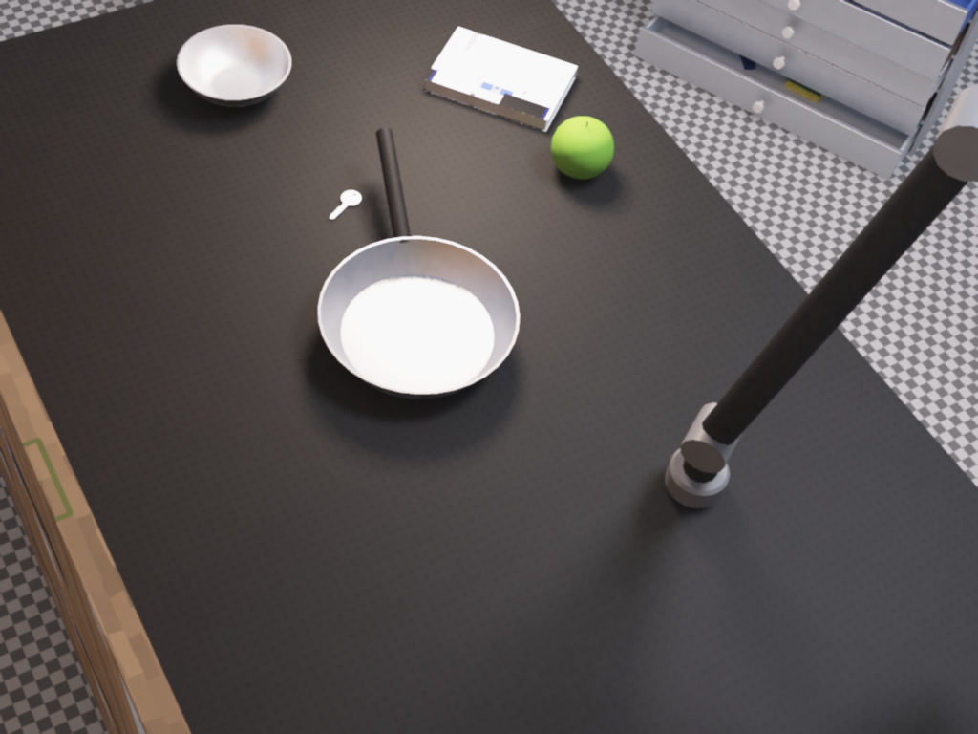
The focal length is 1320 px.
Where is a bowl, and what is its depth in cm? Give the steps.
Position in the image: (234, 64)
Edge pixels: (178, 65), (290, 65)
Apparent size = 290 - 178 = 112 px
Actual size ≈ 15.2 cm
Depth = focal length · actual size / apparent size = 1320 · 15.2 / 112 = 179.1 cm
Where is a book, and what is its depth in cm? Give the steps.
Position in the image: (500, 78)
Edge pixels: (438, 57), (562, 99)
Apparent size = √((562 - 438)² + (99 - 57)²) = 131 px
Actual size ≈ 18.9 cm
Depth = focal length · actual size / apparent size = 1320 · 18.9 / 131 = 190.4 cm
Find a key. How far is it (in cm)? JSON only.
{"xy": [347, 202], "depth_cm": 172.6}
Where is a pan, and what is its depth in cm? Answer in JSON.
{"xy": [416, 307], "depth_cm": 163.1}
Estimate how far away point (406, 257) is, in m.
1.652
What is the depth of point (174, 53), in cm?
187.1
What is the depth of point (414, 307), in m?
1.631
